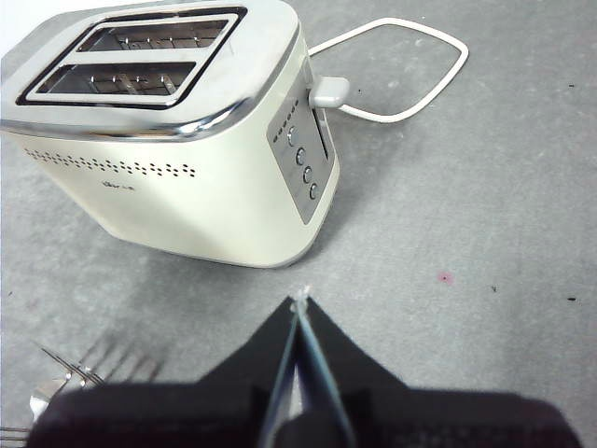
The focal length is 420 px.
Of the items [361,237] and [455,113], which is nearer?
[361,237]

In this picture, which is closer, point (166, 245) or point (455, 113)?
point (166, 245)

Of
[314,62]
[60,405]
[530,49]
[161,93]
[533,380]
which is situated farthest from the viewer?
[314,62]

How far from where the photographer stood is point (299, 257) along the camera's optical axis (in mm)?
373

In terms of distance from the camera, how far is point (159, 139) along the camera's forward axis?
25.9 cm

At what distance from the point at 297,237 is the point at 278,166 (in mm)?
78

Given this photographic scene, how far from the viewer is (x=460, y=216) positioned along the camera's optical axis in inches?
14.90

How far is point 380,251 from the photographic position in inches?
14.89

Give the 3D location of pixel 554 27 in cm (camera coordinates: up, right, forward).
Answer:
(23.1, 29.4, 49.8)

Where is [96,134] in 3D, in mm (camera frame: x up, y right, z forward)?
(57, -137, 277)

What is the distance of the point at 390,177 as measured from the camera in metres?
0.43

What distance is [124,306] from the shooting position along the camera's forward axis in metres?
0.42

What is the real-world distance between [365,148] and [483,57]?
0.19 m

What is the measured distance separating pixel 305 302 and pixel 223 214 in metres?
0.20

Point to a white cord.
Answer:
[453,73]

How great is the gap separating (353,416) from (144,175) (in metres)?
0.27

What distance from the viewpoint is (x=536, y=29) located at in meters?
0.50

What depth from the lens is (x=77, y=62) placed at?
337 millimetres
